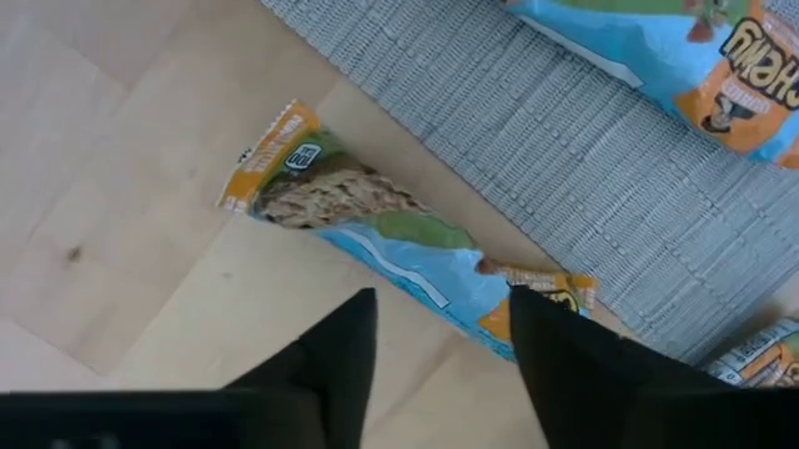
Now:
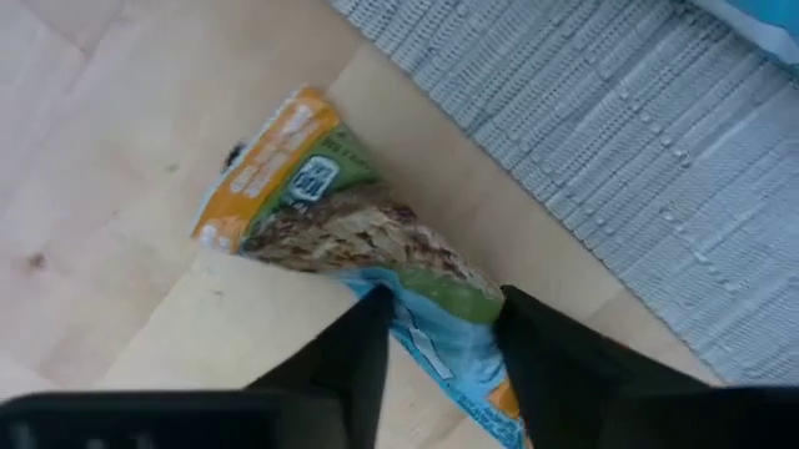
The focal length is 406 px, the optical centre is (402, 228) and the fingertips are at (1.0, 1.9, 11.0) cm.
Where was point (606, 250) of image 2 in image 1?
[529, 226]
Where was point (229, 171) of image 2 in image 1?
[243, 161]
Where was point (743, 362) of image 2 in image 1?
[641, 310]
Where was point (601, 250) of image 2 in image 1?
[526, 226]
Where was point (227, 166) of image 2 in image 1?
[240, 161]
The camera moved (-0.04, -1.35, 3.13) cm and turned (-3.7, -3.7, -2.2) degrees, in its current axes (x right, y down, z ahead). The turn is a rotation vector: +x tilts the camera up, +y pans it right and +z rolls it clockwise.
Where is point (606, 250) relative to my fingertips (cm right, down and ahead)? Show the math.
In image 1: (529, 226)
Lens distortion: small
With the camera's turn undone = (529, 226) rotated by (3.7, 3.7, 2.2) degrees = (559, 205)
Parallax in x = 559 - 606 = -47 px
Pixels from centre = 559 - 402 = 157 px
Depth = (focal length · move right - pixels from centre · move ahead) / parallax = (406 · (-0.04) - 157 · 3.13) / (-47) = (-16.24 - 491.41) / (-47) = -507.65 / (-47) = 10.8 cm
Right of the camera = (x - centre x) · depth / focal length = (606 - 402) · 10.8 / 406 = 5.4 cm
Down from the camera = (y - centre y) · depth / focal length = (250 - 228) · 10.8 / 406 = 0.6 cm
From the fingertips = (right, down, depth) - fingertips = (5.4, 0.6, 10.8) - (1.0, 1.9, 11.0) = (4.4, -1.3, -0.2) cm
If I closed now, would that point be between the fingertips? maybe
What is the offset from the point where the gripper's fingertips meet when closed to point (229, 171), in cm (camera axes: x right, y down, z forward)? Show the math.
In image 1: (243, 161)
Lens distortion: small
With the camera's turn undone = (243, 161) rotated by (3.7, 3.7, 2.2) degrees = (274, 130)
Parallax in x = 274 - 229 = 45 px
Pixels from centre = 274 - 402 = -128 px
Depth = (focal length · move right - pixels from centre · move ahead) / parallax = (406 · (-0.04) - (-128) · 3.13) / 45 = (-16.24 - (-400.64)) / 45 = 384.4 / 45 = 8.5 cm
Right of the camera = (x - centre x) · depth / focal length = (229 - 402) · 8.5 / 406 = -3.6 cm
Down from the camera = (y - centre y) · depth / focal length = (171 - 228) · 8.5 / 406 = -1.2 cm
From the fingertips = (right, down, depth) - fingertips = (-3.6, -1.2, 8.5) - (1.0, 1.9, 11.0) = (-4.6, -3.1, -2.5) cm
If I closed now, would that point be between the fingertips? no
